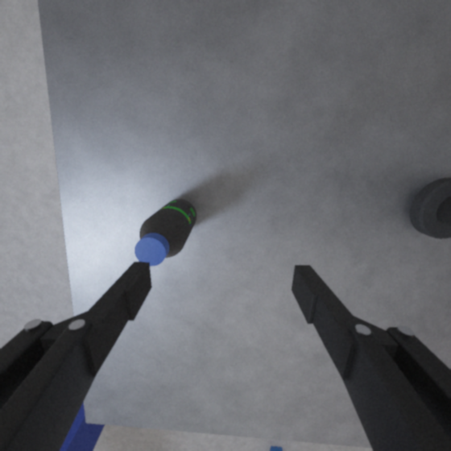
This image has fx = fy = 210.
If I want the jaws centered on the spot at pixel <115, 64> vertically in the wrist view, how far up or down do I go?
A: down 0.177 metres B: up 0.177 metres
B: up 0.177 metres
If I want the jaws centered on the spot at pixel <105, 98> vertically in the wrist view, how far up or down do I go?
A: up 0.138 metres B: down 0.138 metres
A: up 0.138 metres
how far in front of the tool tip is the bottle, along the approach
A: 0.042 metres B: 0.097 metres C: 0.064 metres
B: 0.097 metres
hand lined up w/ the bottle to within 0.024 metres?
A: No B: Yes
A: No
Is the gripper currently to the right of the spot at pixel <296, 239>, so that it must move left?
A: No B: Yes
A: No
